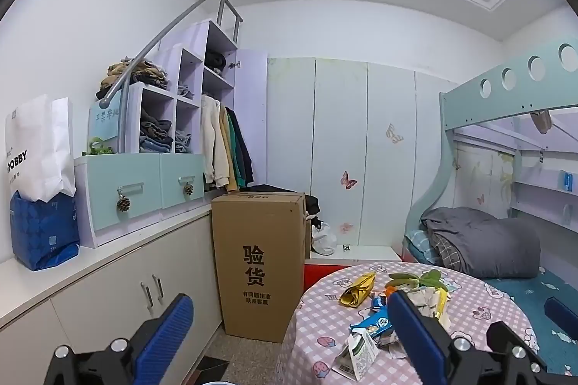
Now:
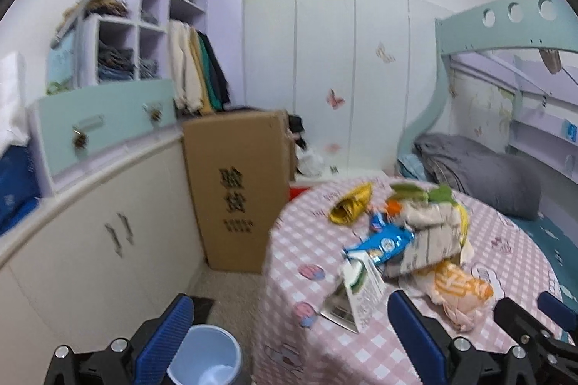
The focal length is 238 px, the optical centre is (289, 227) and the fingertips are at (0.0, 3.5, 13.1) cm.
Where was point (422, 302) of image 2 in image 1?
[405, 361]
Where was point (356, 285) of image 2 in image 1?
[356, 349]
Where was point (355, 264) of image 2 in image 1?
[356, 336]
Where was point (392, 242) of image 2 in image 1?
[387, 320]
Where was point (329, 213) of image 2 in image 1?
[340, 297]
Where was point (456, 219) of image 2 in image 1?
[434, 301]
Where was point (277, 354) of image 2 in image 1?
out of view
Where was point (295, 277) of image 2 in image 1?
[314, 345]
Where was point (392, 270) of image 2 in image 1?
[384, 340]
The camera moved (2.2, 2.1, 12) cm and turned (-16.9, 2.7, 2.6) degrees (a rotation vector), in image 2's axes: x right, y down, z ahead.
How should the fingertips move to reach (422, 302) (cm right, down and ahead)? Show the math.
Match in image 1: (405, 361)
Lens distortion: too large to triangulate
Depth by eye: about 23.1 cm
Right of the camera: about 15.2 cm
Down from the camera: about 8.6 cm
From the fingertips = (right, down, depth) - fingertips = (15.2, 8.6, 23.1) - (0.0, 3.5, 13.1) = (15.2, 5.1, 10.0) cm
If I closed now, would that point be between the fingertips? no
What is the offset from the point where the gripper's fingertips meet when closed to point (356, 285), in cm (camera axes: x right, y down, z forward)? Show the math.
Match in image 1: (356, 349)
Lens distortion: too large to triangulate
Depth by eye: about 19.8 cm
Right of the camera: about 5.9 cm
Down from the camera: about 5.1 cm
From the fingertips = (right, down, depth) - fingertips = (5.9, 5.1, 19.8) - (0.0, 3.5, 13.1) = (5.9, 1.6, 6.7) cm
If I closed now, would that point be between the fingertips? no
